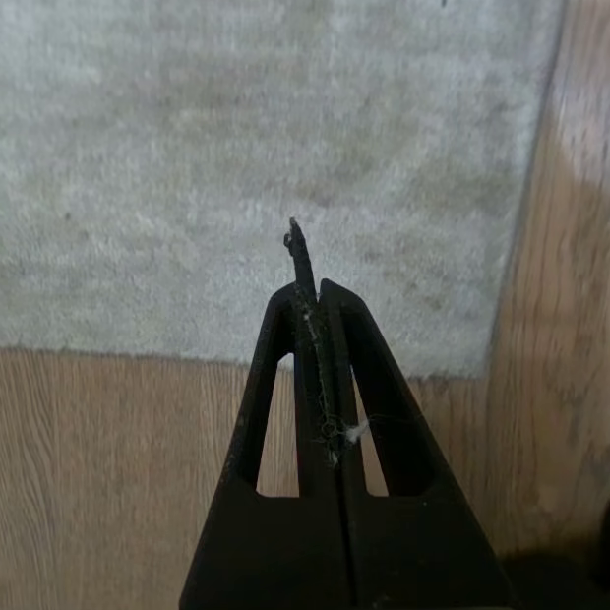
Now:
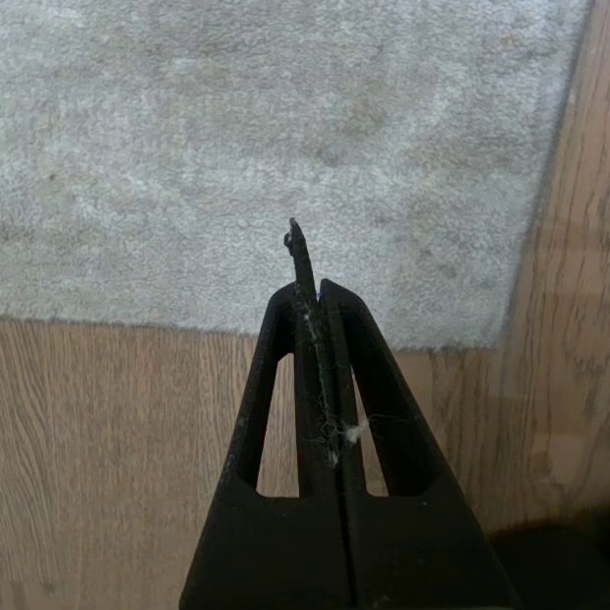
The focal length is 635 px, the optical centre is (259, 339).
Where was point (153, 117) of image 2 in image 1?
[162, 162]
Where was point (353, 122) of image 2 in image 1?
[343, 167]
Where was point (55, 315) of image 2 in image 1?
[65, 346]
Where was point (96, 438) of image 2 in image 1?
[100, 466]
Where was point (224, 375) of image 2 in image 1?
[224, 404]
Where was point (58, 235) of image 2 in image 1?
[71, 270]
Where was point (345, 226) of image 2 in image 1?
[337, 261]
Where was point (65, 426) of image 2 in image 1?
[70, 454]
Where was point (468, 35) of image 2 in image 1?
[445, 91]
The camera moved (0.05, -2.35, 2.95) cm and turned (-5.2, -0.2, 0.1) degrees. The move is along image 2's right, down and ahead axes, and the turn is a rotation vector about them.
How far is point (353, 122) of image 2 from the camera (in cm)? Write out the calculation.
Same point in image 1: (343, 167)
Lens distortion: small
With the camera's turn undone = (343, 167) rotated by (5.2, 0.2, -0.1) degrees = (347, 103)
Parallax in y = 103 − 122 = -19 px
Pixels from centre = 103 − 339 = -236 px
Depth = (focal length × move down − pixels from centre × move ahead) ÷ parallax = (635 × (-2.35) − (-236) × 2.95) ÷ (-19) = (-1492.25 − (-696.2)) ÷ (-19) = -796.05 ÷ (-19) = 41.9 cm
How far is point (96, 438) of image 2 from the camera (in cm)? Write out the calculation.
Same point in image 1: (100, 466)
Lens distortion: small
With the camera's turn undone = (100, 466) rotated by (5.2, 0.2, -0.1) degrees = (105, 407)
Parallax in y = 407 − 438 = -31 px
Pixels from centre = 407 − 339 = 68 px
Depth = (focal length × move down − pixels from centre × move ahead) ÷ parallax = (635 × (-2.35) − 68 × 2.95) ÷ (-31) = (-1492.25 − 200.6) ÷ (-31) = -1692.85 ÷ (-31) = 54.6 cm
